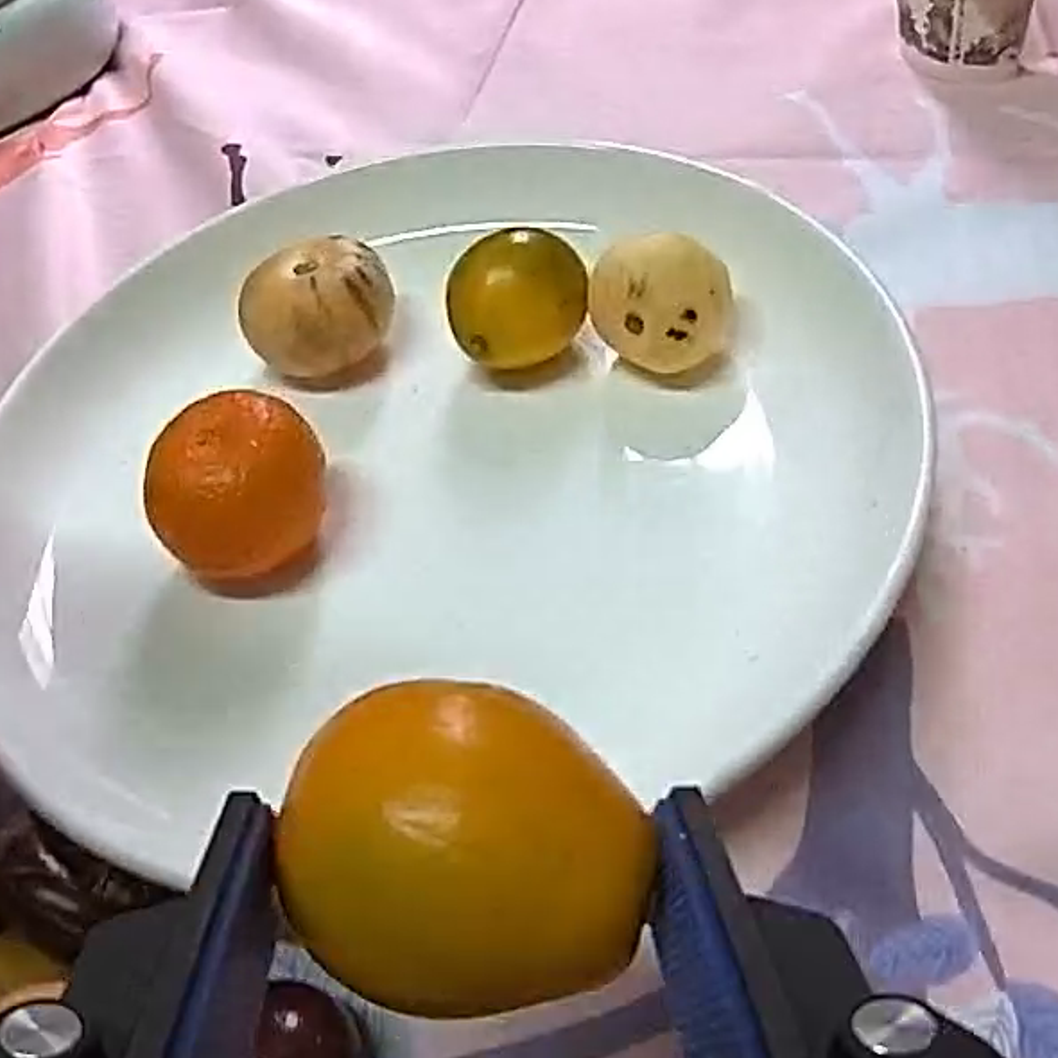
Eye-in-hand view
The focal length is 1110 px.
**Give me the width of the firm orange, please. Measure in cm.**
Approx. 3.9 centimeters.

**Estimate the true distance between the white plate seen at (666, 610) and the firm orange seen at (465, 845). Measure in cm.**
Approx. 15.6 centimeters.

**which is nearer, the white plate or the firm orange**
The firm orange.

